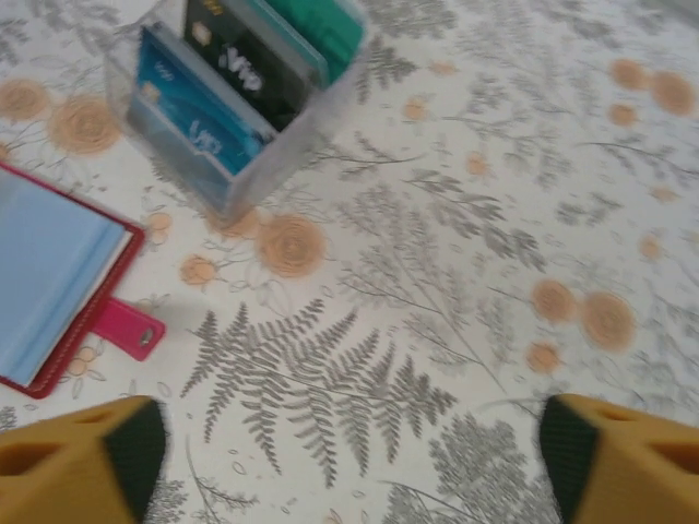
does the spot at <607, 268> exceed 53 centimetres in distance from the camera -> no
Please estimate how far the spot at <143, 283> lies from the spot at <607, 268>. I need it in cm. Round it. -> around 30 centimetres
Which is farther away in this picture, the spot at <596, 499> or the spot at <526, 326>? -> the spot at <526, 326>
Where along the depth axis is the spot at <23, 330>, counting from the camera (cm)? Round it. -> around 23 centimetres
How far back from the lens is the spot at <631, 156> (cm)? Round it. -> around 32 centimetres
how far between the spot at <596, 499> and the spot at <631, 156>
I need it in cm. Round it. -> around 32 centimetres
